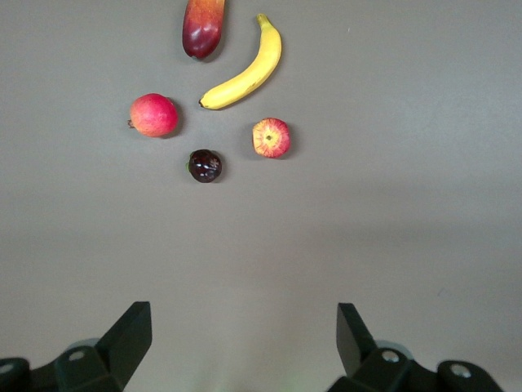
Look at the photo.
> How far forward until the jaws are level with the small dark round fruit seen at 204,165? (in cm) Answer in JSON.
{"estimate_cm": 40.3}
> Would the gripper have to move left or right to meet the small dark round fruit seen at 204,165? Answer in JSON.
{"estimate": "left"}
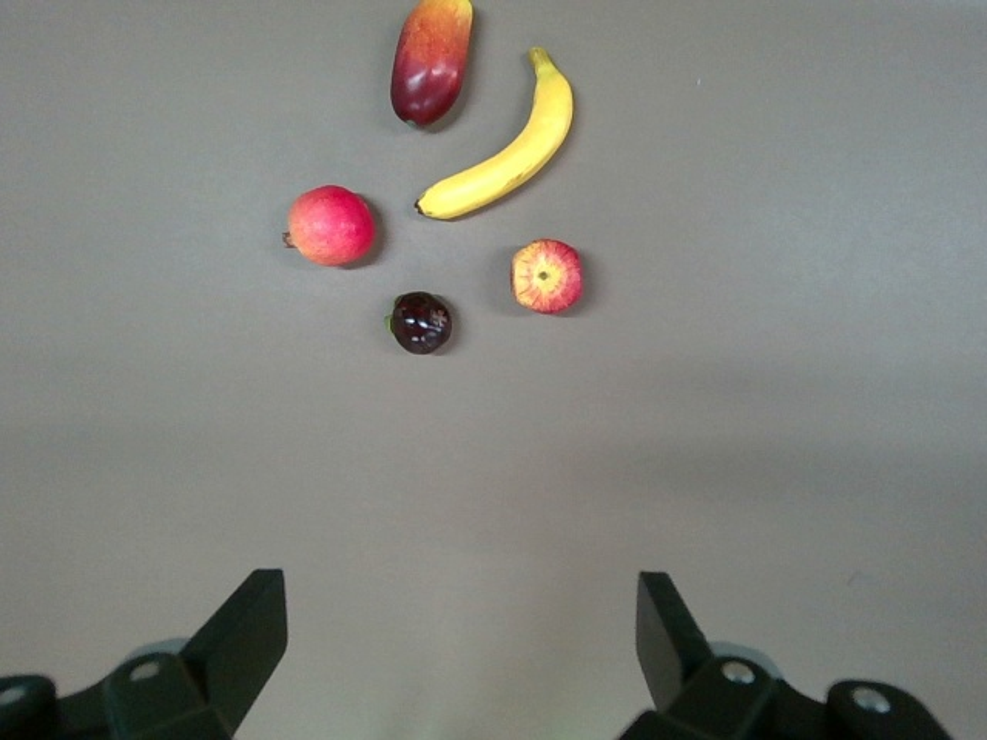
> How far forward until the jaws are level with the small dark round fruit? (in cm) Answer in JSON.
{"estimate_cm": 41.4}
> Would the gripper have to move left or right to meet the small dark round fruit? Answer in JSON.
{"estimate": "left"}
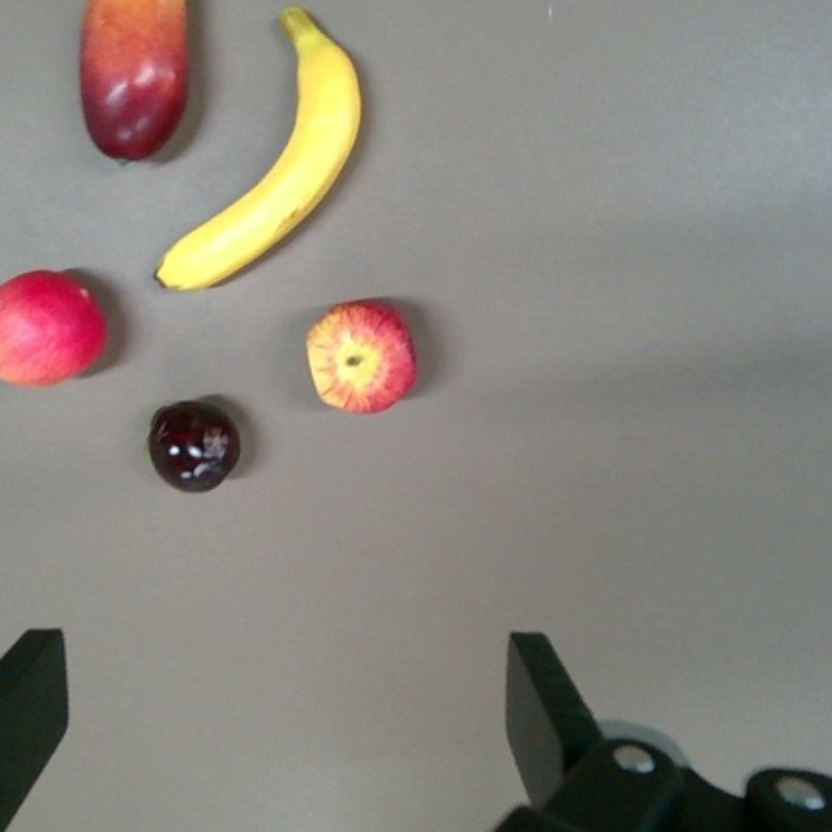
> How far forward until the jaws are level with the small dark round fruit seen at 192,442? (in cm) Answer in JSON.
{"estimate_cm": 32.0}
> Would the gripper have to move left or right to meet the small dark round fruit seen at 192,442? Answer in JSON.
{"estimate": "left"}
